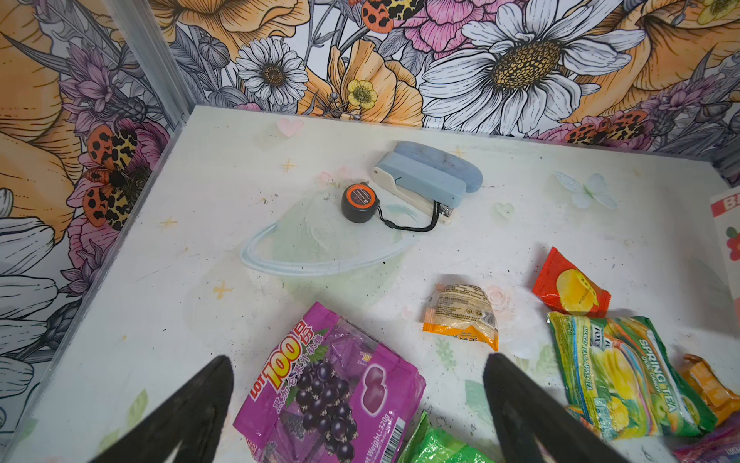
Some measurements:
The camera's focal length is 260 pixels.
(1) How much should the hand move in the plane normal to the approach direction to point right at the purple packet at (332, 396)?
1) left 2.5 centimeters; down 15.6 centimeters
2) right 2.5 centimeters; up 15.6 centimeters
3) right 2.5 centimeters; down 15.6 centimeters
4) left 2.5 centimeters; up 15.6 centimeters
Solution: 1
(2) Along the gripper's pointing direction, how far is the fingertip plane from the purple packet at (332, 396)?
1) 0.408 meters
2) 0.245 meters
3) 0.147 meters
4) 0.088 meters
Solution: 4
